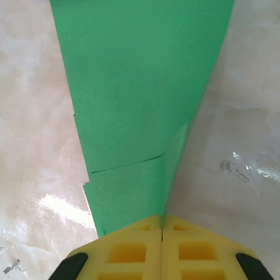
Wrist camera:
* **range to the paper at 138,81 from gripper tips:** 6.7cm
